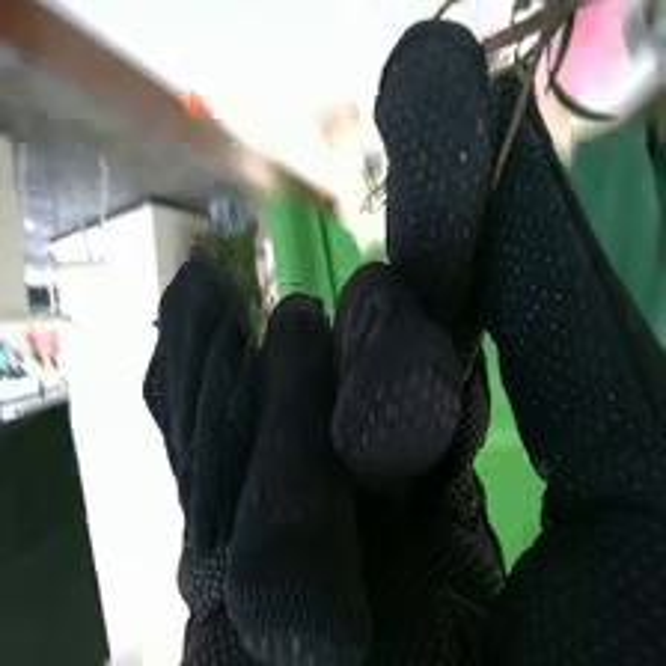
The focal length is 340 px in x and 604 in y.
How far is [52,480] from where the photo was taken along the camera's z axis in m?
0.642

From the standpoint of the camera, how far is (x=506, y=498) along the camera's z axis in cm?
121.2

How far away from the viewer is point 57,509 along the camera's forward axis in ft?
2.126

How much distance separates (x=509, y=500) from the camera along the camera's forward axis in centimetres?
121.1
